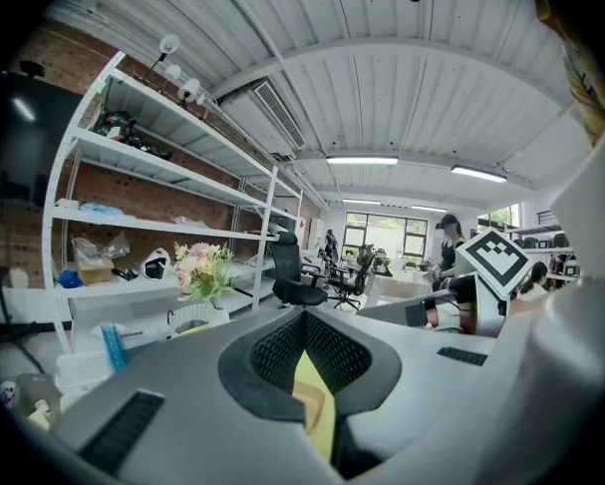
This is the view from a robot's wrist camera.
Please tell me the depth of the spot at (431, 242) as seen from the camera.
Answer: approx. 516.8 cm
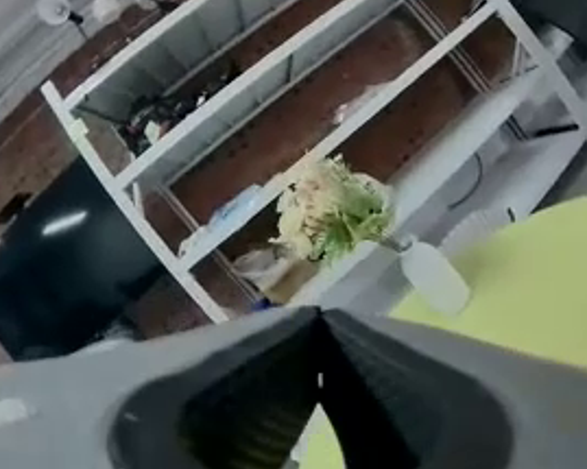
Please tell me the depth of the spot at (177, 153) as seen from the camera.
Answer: approx. 153.4 cm
